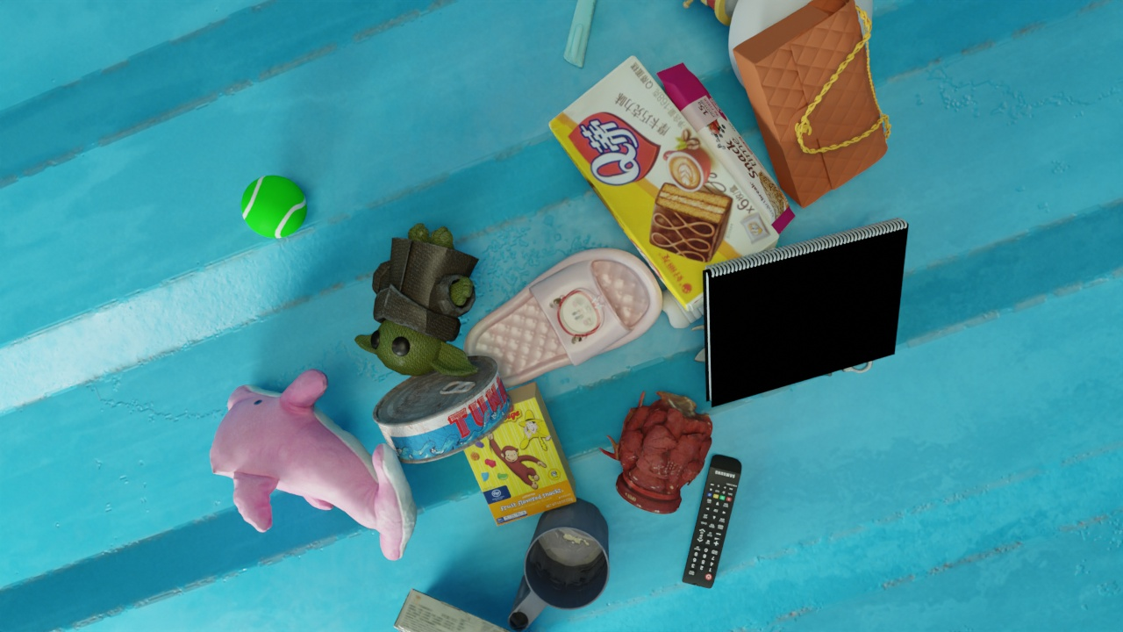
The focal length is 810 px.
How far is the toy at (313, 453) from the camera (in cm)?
80.8
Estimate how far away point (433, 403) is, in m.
0.771
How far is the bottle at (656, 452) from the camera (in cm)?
82.4
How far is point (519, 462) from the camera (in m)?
0.821
